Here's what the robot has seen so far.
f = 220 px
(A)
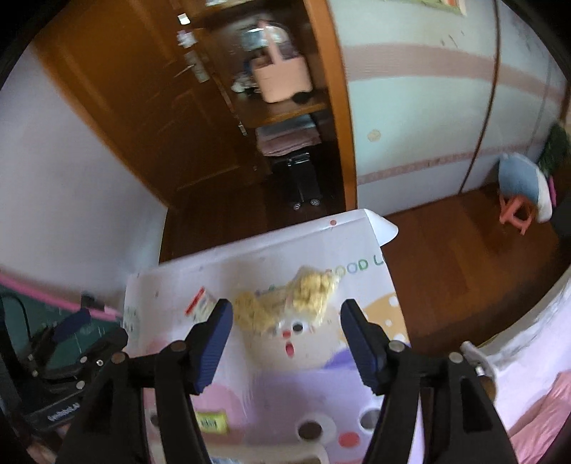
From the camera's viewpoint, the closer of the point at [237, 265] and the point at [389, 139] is the point at [237, 265].
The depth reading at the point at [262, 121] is 61.9 centimeters.
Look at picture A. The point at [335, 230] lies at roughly 40.4 centimeters from the camera.
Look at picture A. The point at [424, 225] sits 101.7 centimeters from the camera.
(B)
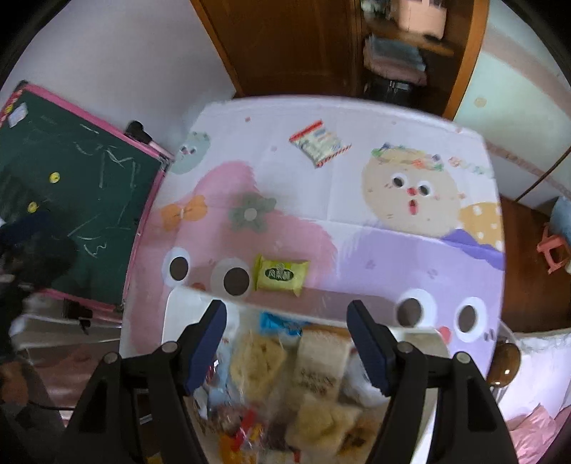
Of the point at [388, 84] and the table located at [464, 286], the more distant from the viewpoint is the point at [388, 84].
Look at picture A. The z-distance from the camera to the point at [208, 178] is 138.7 centimeters.
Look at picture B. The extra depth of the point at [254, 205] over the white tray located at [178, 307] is 9.3 centimeters.
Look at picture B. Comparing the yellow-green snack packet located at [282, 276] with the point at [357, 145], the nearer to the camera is the yellow-green snack packet located at [282, 276].
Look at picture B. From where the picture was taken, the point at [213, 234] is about 33.1 centimeters away.
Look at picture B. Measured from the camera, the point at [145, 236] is 36.8 centimeters away.
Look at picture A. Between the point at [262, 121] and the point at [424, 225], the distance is 96.9 centimeters.
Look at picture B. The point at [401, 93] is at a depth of 71.8 centimeters.
